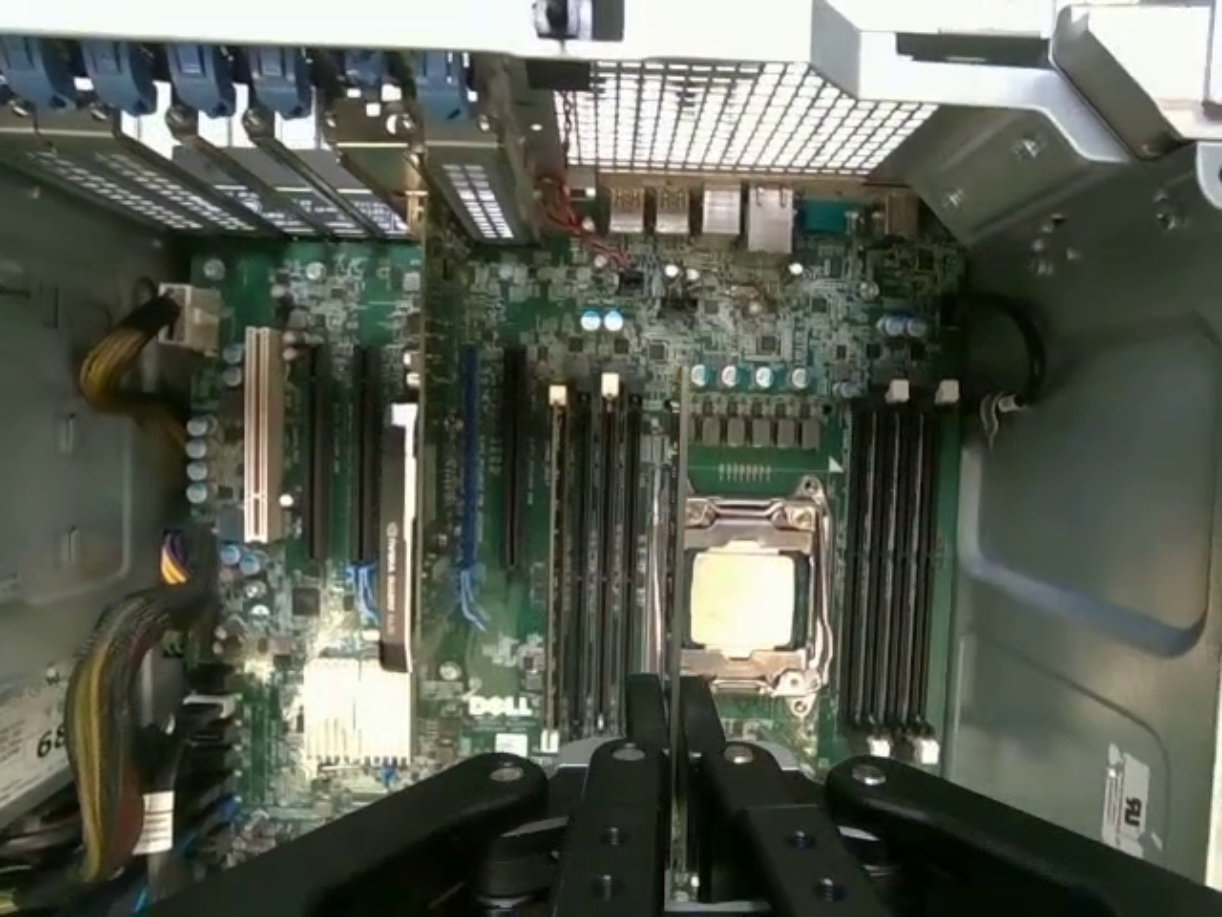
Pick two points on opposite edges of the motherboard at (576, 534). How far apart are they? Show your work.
Physical span ≈ 30.6 cm
Endpoints: (217, 543), (952, 526)
Span in the image = √((952 - 217)² + (543 - 526)²) = 735 px
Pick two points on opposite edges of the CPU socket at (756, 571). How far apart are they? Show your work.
Physical span ≈ 8.1 cm
Endpoints: (755, 691), (758, 498)
Span in the image = √((758 - 755)² + (691 - 498)²) = 193 px
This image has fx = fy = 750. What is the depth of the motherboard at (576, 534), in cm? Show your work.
Distance = focal length · physical span / span in the image = 750 · 30.6 / 735 = 31.2 cm
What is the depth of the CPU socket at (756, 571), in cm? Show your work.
Distance = focal length · physical span / span in the image = 750 · 8.1 / 193 = 31.5 cm
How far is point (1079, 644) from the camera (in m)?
0.234
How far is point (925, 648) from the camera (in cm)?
31.7
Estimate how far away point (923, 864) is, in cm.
9.2
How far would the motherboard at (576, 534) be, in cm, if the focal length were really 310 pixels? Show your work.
Distance = focal length · physical span / span in the image = 310 · 30.6 / 735 = 12.9 cm
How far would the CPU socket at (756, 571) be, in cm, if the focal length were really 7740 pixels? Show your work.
Distance = focal length · physical span / span in the image = 7740 · 8.1 / 193 = 324.8 cm
